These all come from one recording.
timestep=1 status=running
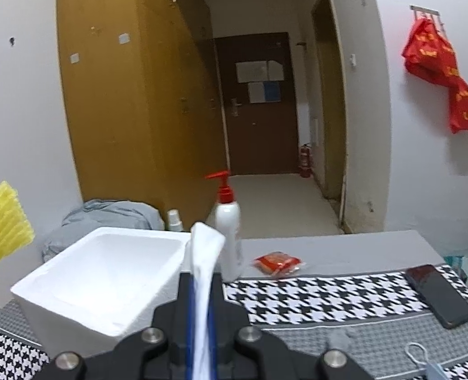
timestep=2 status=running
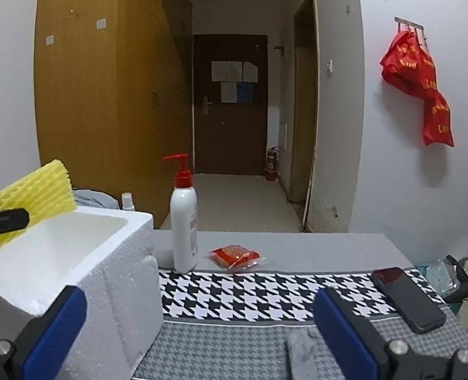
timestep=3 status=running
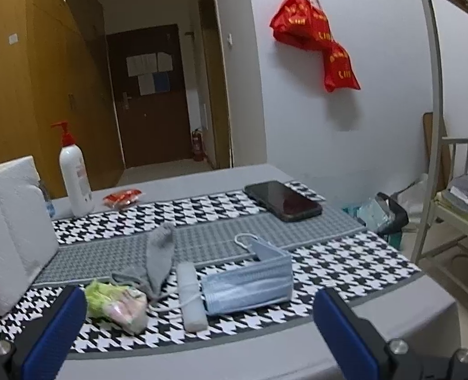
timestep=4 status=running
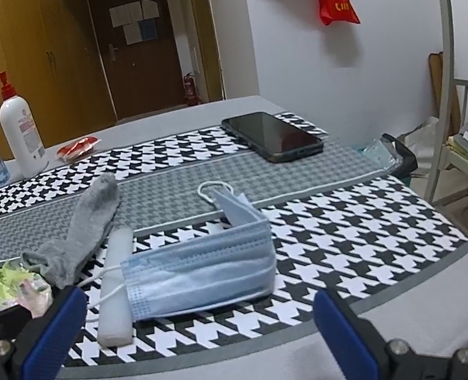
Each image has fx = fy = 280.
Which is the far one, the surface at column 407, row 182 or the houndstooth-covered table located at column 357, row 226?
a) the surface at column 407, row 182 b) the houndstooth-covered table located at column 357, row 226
a
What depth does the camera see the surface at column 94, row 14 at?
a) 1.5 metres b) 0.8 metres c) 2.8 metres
c
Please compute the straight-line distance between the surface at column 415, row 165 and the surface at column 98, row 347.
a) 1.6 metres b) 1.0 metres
a
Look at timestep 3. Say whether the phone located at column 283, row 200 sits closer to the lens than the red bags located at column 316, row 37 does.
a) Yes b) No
a
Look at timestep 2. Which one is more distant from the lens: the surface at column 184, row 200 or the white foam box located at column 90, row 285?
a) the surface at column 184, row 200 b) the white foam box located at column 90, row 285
a
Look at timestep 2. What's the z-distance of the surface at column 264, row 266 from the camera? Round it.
0.5 metres.
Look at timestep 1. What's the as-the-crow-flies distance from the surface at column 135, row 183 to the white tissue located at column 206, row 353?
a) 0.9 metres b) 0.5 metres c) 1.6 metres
c
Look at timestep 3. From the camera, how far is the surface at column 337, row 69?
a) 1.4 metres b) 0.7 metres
a
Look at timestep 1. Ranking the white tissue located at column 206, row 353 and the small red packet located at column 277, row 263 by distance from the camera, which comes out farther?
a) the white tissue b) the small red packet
b
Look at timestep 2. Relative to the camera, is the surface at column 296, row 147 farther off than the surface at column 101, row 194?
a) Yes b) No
a
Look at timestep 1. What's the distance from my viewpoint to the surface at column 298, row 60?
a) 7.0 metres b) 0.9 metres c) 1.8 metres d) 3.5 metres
d
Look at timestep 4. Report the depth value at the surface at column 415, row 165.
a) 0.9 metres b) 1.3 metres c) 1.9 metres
b
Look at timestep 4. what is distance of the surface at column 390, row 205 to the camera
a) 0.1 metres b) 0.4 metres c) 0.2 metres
c
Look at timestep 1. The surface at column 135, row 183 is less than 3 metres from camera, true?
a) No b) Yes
b
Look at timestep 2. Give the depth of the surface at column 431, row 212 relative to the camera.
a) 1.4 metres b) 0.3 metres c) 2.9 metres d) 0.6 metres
a
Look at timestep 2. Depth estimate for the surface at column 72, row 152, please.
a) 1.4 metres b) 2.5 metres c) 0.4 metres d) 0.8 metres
a
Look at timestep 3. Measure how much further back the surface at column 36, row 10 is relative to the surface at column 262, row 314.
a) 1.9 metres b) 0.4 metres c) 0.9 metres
c
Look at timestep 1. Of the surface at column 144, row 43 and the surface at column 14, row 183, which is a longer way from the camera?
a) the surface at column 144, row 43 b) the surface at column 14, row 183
a
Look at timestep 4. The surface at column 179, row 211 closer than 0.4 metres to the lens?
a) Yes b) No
a
